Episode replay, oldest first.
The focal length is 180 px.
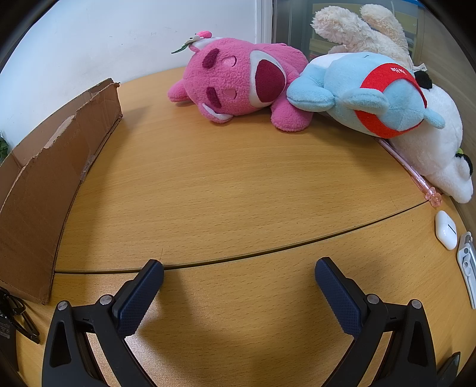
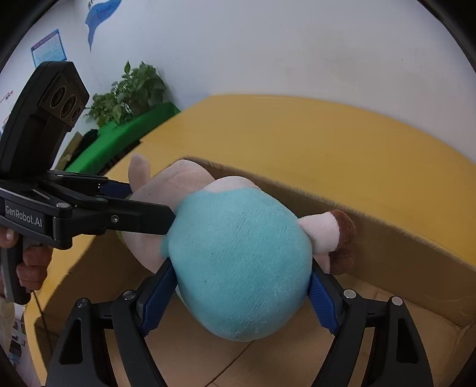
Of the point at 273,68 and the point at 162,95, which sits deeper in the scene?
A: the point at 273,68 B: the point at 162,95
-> B
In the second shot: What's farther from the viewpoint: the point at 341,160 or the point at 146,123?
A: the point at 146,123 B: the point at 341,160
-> A
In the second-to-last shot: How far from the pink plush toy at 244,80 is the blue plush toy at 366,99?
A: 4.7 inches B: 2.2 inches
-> A
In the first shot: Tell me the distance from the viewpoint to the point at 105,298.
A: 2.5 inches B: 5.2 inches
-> A
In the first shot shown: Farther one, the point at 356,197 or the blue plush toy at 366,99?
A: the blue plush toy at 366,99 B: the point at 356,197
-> B
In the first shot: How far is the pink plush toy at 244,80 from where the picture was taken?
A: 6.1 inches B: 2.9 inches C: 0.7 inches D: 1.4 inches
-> A
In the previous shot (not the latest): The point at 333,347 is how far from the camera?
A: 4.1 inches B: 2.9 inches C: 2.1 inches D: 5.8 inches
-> B
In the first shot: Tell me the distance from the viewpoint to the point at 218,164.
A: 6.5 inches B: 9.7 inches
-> A
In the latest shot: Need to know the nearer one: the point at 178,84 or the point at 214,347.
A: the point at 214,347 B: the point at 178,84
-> A
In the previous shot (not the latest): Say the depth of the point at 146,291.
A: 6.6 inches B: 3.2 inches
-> B
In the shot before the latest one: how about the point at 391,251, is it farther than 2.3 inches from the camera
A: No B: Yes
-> B
